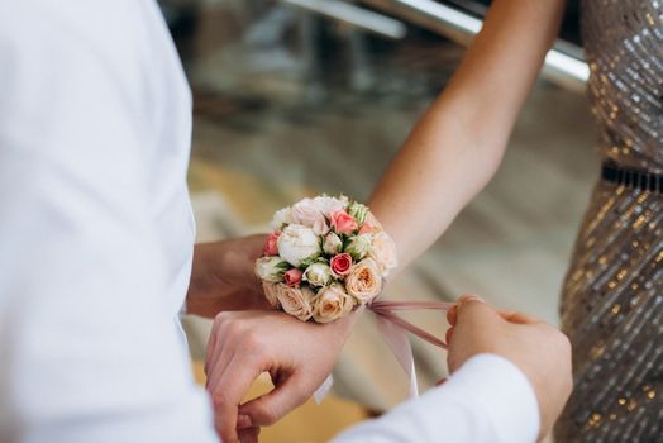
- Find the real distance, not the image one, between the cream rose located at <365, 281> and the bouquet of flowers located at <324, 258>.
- About 0.03 m apart.
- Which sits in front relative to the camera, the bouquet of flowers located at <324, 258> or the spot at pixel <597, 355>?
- The closer one is the bouquet of flowers located at <324, 258>.
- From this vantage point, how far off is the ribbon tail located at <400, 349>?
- Estimated at 1.24 m.
